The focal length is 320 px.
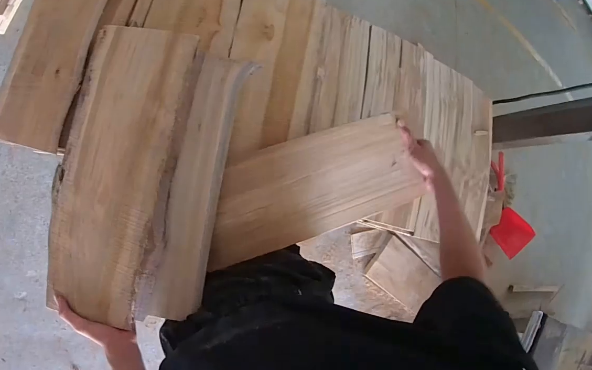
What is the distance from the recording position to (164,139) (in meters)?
0.43

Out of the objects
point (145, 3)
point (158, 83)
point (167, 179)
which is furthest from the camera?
point (145, 3)

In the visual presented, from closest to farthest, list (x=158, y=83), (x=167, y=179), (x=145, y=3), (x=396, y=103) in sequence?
(x=158, y=83) → (x=167, y=179) → (x=145, y=3) → (x=396, y=103)

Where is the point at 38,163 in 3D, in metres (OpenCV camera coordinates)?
(-1.131, -0.123, 1.097)

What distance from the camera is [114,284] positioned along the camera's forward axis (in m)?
0.41

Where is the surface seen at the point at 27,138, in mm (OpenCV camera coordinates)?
(-422, -87, 382)

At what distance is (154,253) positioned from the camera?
469 millimetres

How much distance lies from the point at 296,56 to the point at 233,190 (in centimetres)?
31.1

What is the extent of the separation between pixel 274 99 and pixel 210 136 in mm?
165

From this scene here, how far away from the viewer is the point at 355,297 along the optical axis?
60.83 inches

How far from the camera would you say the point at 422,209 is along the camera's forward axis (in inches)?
29.57

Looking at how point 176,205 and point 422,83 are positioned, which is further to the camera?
point 422,83

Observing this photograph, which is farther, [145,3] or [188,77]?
[145,3]

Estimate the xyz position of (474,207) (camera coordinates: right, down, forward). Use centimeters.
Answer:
(53.2, 5.4, 84.3)

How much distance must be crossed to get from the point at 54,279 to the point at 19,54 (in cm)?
40.4

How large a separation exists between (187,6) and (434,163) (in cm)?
56.6

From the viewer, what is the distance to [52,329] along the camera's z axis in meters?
1.12

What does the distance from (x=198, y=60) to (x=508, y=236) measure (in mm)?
2041

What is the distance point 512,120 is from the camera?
1.36 metres

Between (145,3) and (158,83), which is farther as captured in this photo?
(145,3)

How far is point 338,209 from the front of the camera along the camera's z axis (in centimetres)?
59.7

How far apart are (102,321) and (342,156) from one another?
0.50 metres

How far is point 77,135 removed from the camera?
0.40m
